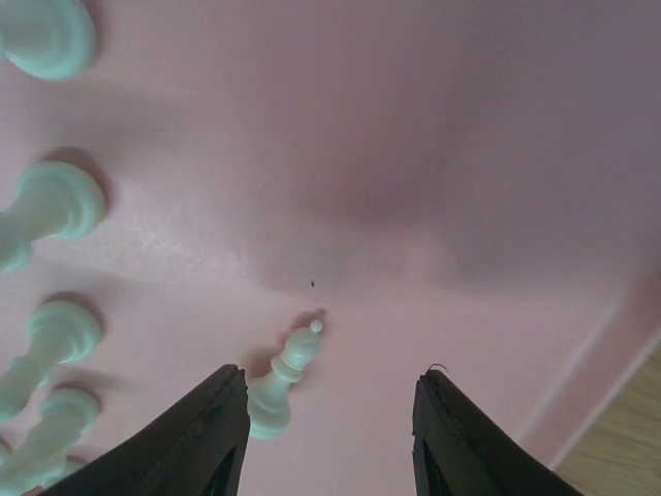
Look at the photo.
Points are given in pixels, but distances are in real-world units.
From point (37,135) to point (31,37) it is 2.5 centimetres.
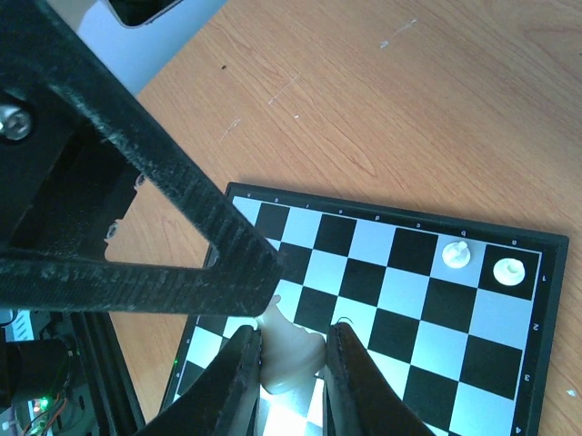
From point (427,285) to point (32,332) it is 47.7 centimetres.
